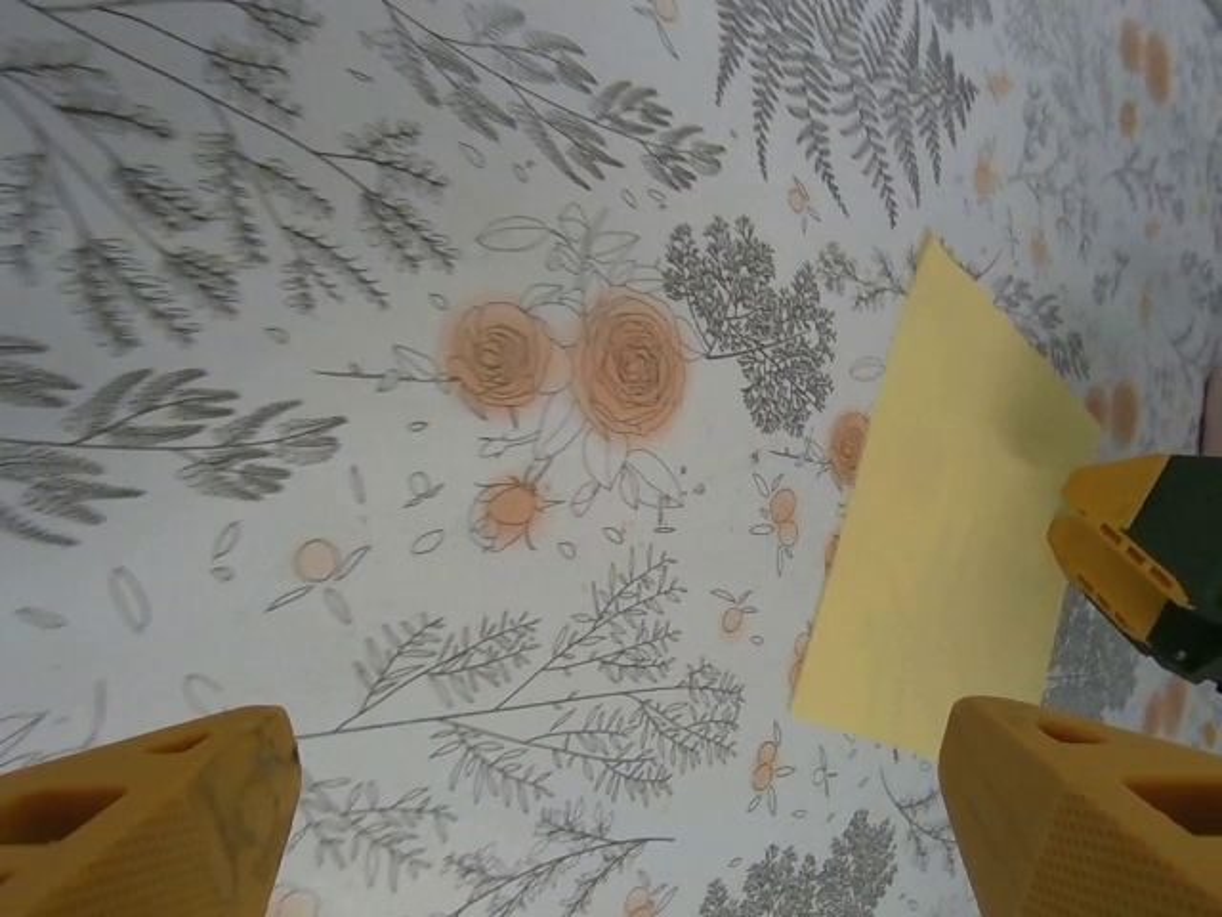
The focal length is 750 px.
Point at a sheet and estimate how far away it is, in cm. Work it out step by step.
Location: (955, 518)
Edges: (902, 747), (1019, 334)
Size in pixels = sqrt((1019 - 902)**2 + (747 - 334)**2) = 429 px
Real size ~ 19.4 cm
Distance = focal length * real size / size in pixels = 750 * 19.4 / 429 = 33.9 cm
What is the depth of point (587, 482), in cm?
20.6
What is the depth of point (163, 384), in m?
0.145
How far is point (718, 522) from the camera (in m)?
0.236
